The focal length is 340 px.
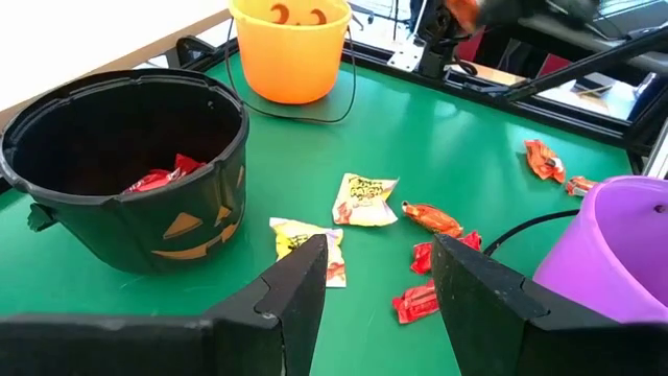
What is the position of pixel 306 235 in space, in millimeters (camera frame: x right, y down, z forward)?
(-31, 45, 347)

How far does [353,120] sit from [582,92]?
509 millimetres

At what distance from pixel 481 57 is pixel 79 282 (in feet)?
3.339

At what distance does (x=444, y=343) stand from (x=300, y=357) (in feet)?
0.912

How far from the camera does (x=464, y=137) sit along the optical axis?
535 millimetres

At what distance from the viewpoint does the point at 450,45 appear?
59.1cm

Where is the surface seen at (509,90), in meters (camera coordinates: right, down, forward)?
(0.306, -0.179, 0.594)

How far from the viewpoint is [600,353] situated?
0.042 metres

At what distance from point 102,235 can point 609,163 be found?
0.673 m

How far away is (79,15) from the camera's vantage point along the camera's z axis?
630 mm

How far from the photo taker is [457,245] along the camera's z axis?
0.302 feet

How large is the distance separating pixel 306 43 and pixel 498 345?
1.480 feet

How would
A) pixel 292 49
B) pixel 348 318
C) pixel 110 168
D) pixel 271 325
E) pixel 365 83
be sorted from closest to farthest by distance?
pixel 271 325 → pixel 348 318 → pixel 110 168 → pixel 292 49 → pixel 365 83

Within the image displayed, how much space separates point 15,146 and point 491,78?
725 millimetres

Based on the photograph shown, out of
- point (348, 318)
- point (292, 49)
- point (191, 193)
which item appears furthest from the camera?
point (292, 49)

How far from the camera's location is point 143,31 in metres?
0.611

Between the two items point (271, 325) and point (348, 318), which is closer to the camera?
point (271, 325)

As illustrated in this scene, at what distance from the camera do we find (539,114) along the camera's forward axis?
589 millimetres

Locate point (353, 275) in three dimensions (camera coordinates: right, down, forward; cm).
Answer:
(1.7, 8.5, 34.6)

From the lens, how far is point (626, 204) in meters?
0.305

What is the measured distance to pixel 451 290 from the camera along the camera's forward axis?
87mm

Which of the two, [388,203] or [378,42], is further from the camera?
[378,42]
